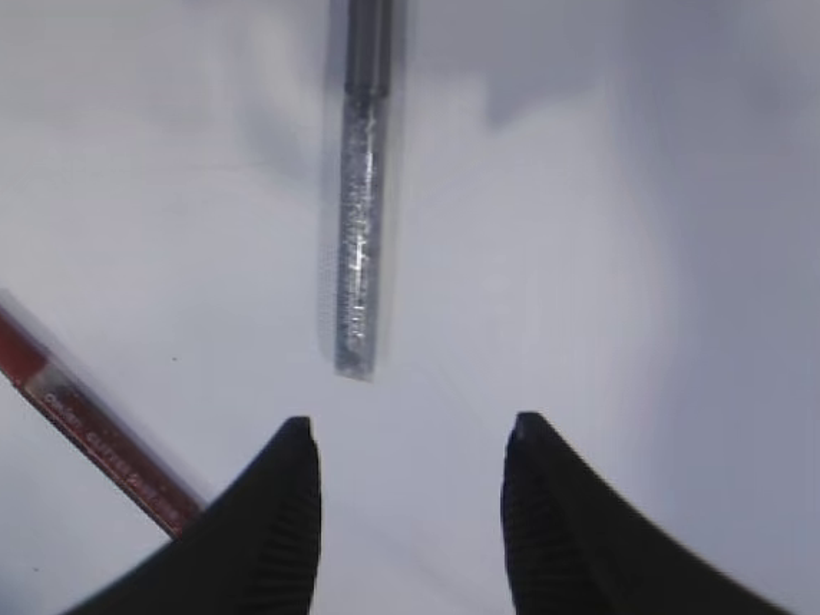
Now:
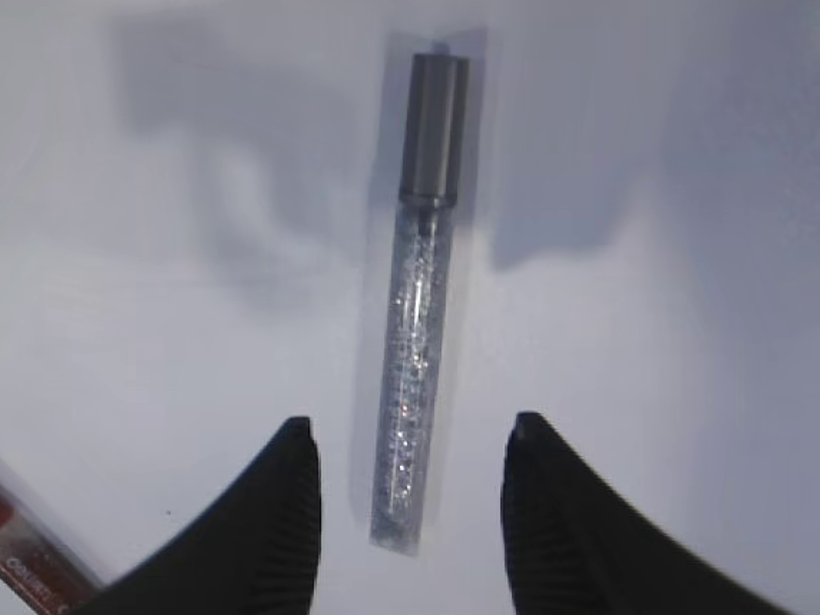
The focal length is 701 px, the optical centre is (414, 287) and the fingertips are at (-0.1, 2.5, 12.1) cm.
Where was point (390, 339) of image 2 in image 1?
[342, 201]
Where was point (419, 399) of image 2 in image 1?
[368, 250]
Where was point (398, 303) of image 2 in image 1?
[347, 173]
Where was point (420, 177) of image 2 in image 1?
[359, 70]
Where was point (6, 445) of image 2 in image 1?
[39, 304]
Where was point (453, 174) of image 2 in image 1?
[385, 70]
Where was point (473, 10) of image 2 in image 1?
out of view
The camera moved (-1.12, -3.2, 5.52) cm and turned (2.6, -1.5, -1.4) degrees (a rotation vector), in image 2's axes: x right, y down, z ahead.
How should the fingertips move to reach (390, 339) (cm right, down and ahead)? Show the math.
Match in image 1: (342, 201)
Lens distortion: small
Without the rotation = (342, 201) rotated by (-2.6, 1.5, 1.4) degrees = (363, 232)
Disparity in y = 232 - 339 = -107 px
Pixels from centre = 232 - 287 = -55 px
Depth = (focal length * move down - pixels from centre * move ahead) / disparity = (701 * (-3.2) - (-55) * 5.52) / (-107) = (-2243.2 - (-303.6)) / (-107) = -1939.6 / (-107) = 18.1 cm
Right of the camera = (x - centre x) * depth / focal length = (390 - 414) * 18.1 / 701 = -0.6 cm
Down from the camera = (y - centre y) * depth / focal length = (339 - 287) * 18.1 / 701 = 1.3 cm
From the fingertips = (right, down, depth) - fingertips = (-0.6, 1.3, 18.1) - (-0.1, 2.5, 12.1) = (-0.5, -1.2, 6.0) cm
Would closing now pinch that exact spot? no
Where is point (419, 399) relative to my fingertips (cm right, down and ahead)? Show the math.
Match in image 1: (368, 250)
Lens distortion: small
Without the rotation = (368, 250) rotated by (-2.6, 1.5, 1.4) degrees = (387, 281)
Disparity in y = 281 - 399 = -118 px
Pixels from centre = 281 - 287 = -6 px
Depth = (focal length * move down - pixels from centre * move ahead) / disparity = (701 * (-3.2) - (-6) * 5.52) / (-118) = (-2243.2 - (-33.12)) / (-118) = -2210.08 / (-118) = 18.7 cm
Right of the camera = (x - centre x) * depth / focal length = (419 - 414) * 18.7 / 701 = 0.1 cm
Down from the camera = (y - centre y) * depth / focal length = (399 - 287) * 18.7 / 701 = 3.0 cm
From the fingertips = (right, down, depth) - fingertips = (0.1, 3.0, 18.7) - (-0.1, 2.5, 12.1) = (0.2, 0.5, 6.6) cm
Would closing now pinch that exact spot? no
